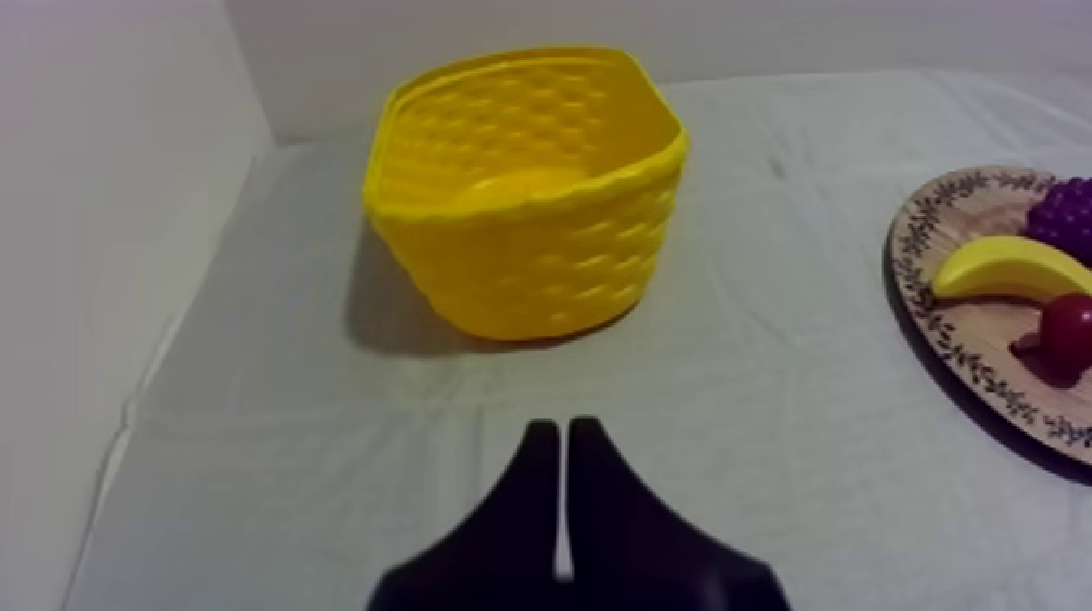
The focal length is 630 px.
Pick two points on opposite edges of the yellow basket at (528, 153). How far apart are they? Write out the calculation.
Actual size ≈ 17.4 cm
Edges: (365, 200), (675, 188)
Apparent size = √((675 - 365)² + (200 - 188)²) = 310 px
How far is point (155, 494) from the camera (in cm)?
34.6
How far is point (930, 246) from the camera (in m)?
0.40
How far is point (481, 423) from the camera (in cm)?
36.0
